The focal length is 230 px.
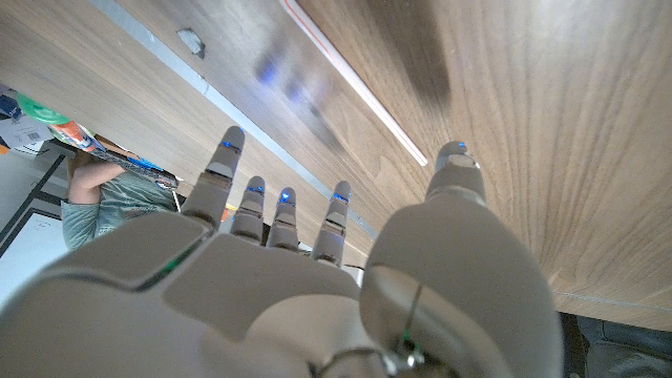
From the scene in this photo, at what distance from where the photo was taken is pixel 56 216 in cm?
128.9

